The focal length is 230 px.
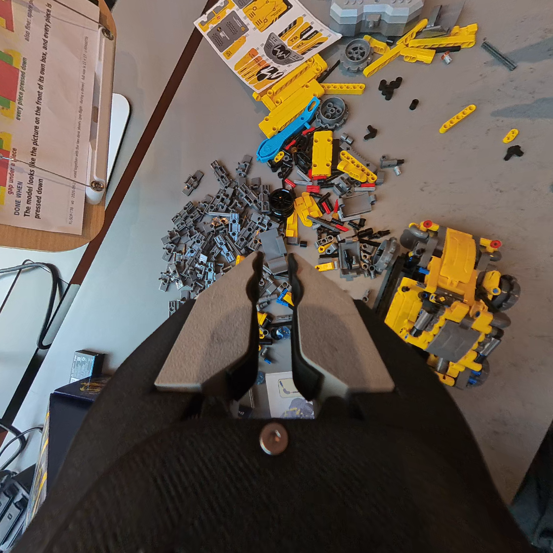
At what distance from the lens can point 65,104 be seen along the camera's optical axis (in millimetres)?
254

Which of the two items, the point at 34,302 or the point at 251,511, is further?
the point at 34,302

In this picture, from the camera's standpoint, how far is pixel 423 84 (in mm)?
283

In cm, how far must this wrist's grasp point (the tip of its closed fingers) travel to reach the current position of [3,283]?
48.6

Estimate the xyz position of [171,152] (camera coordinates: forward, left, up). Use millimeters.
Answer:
(338, 153, 180)

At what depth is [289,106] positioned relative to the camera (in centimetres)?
29.3

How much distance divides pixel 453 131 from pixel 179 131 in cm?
35.7

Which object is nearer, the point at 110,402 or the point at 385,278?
the point at 110,402

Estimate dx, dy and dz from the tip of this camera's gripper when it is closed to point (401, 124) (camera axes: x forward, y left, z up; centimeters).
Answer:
(13.2, -15.3, 17.1)

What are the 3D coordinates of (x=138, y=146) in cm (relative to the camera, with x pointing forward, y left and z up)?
(34.8, 20.7, 19.5)

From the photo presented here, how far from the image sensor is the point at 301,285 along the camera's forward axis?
10.3 centimetres

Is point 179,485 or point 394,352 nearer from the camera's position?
point 179,485

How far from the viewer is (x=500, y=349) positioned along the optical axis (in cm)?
24.7

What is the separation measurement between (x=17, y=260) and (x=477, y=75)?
68.9 cm

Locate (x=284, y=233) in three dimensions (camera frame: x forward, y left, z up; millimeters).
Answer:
(296, -11, 55)

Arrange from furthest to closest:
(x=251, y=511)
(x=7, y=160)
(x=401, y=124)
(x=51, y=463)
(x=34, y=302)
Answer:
(x=34, y=302) > (x=401, y=124) > (x=7, y=160) > (x=51, y=463) > (x=251, y=511)

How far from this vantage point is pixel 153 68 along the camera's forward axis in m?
0.35

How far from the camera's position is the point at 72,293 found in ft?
1.15

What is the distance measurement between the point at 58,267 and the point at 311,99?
43.4 cm

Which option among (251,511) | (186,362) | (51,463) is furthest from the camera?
(51,463)

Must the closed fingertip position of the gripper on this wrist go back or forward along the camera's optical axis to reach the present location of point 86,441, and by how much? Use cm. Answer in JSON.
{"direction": "back", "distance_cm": 10.0}

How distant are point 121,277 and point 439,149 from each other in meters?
0.45

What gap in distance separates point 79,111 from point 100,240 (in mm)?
162

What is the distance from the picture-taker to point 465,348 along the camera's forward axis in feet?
0.58

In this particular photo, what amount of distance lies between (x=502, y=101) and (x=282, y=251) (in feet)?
1.00

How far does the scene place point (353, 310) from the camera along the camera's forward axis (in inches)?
3.52

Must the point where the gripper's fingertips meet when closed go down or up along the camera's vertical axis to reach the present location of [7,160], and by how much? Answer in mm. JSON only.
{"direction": "up", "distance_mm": 95}
